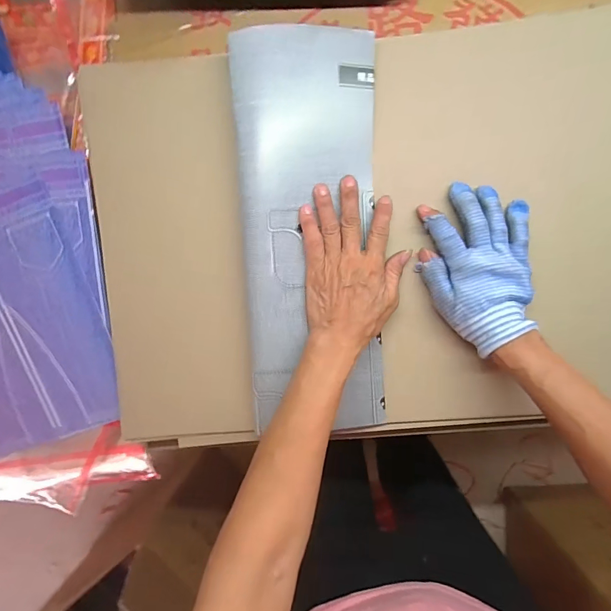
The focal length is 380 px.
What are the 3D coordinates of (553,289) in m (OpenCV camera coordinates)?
(0.352, -0.023, 0.540)

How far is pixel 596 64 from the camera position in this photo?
401 mm

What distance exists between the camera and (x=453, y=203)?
37.5cm

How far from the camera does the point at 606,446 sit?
0.289 meters

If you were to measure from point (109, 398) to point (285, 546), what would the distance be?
26.8 centimetres

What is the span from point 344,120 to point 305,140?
0.044 meters

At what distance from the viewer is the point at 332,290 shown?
1.169 feet

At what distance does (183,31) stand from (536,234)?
0.507 meters

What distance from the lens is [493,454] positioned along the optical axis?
1.293 meters

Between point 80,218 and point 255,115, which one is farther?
point 80,218

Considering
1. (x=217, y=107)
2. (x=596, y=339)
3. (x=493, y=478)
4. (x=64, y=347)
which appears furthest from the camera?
(x=493, y=478)

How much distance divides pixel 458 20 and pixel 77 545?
5.756 ft

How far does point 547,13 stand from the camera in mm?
379

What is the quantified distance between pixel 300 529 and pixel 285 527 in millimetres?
18

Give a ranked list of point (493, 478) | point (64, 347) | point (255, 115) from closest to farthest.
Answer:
point (255, 115) < point (64, 347) < point (493, 478)

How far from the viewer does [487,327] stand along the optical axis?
1.158 feet

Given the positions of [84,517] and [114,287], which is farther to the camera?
[84,517]

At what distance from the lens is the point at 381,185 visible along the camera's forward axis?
44.8 cm

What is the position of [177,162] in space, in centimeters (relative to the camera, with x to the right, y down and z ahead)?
(-13.6, -15.1, 40.1)

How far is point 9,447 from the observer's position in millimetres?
454

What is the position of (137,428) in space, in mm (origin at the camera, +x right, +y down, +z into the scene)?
(-186, 136, 421)

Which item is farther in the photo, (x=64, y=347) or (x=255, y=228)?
(x=64, y=347)

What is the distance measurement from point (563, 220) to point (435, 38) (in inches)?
11.40
